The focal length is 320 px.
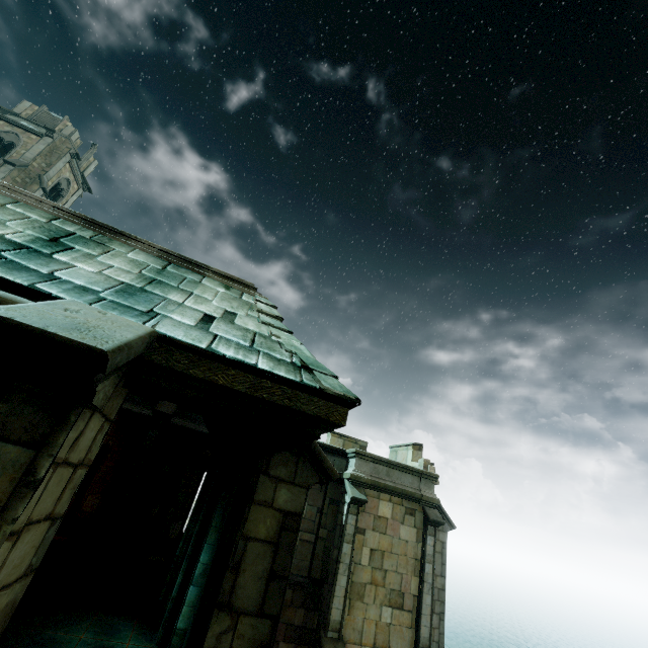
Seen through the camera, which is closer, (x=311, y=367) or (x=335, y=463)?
(x=311, y=367)

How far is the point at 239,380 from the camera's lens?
2824 millimetres

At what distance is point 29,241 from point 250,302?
2.25 metres

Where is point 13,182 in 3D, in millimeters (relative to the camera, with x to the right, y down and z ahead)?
(-24694, -11239, 25781)

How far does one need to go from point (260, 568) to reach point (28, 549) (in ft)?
8.73

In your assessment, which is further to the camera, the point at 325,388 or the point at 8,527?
the point at 325,388

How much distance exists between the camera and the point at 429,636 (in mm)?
12102

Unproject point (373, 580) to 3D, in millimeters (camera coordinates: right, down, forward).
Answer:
(1866, 9754, 12312)

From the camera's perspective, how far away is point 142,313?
2.88 m

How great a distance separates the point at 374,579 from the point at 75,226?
14.6 meters

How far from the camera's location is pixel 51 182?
28484mm

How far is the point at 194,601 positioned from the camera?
6.12 metres

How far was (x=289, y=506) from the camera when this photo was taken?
4.32 metres

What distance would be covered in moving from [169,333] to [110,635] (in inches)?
376

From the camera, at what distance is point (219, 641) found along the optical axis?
354cm

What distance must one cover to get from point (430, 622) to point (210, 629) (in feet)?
42.5

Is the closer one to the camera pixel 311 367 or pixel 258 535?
pixel 311 367

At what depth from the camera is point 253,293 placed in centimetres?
438

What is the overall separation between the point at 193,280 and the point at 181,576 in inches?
241

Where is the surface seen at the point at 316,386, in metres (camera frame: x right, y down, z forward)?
(-0.07, 0.58, 3.02)

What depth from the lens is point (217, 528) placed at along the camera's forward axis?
6691mm

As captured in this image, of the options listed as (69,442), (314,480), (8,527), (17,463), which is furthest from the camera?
(314,480)

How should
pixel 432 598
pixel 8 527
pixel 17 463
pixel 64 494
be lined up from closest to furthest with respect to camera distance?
1. pixel 8 527
2. pixel 17 463
3. pixel 64 494
4. pixel 432 598
